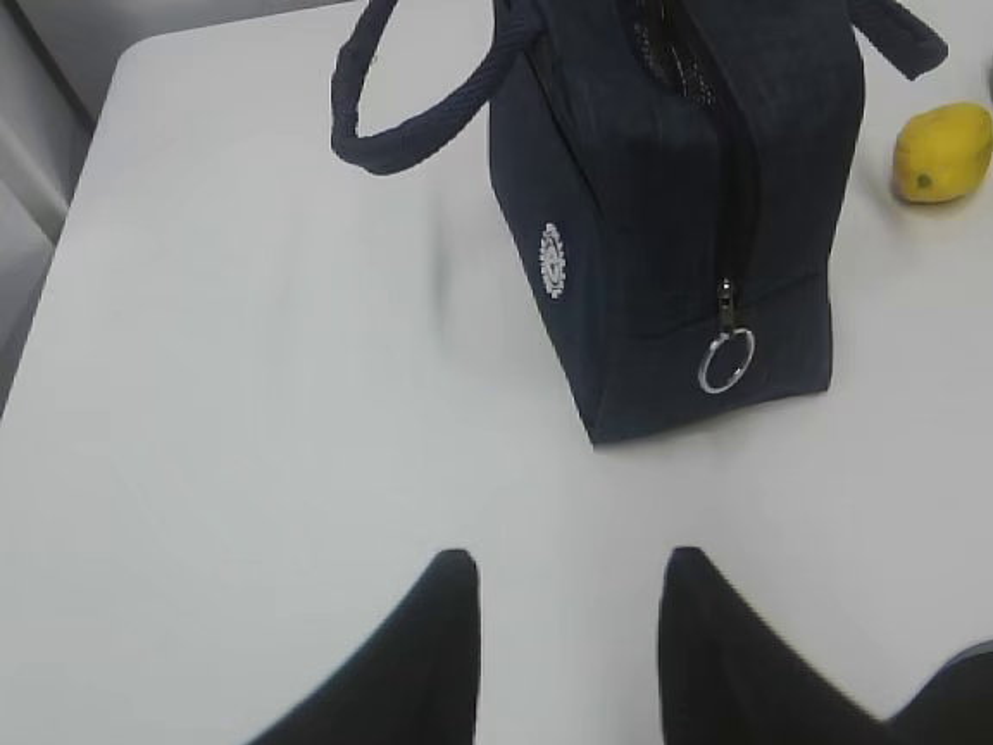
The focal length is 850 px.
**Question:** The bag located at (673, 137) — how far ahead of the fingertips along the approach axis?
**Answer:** around 14.5 centimeters

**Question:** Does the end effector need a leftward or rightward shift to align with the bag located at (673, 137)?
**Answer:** right

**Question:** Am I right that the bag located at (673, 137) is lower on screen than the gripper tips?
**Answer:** no

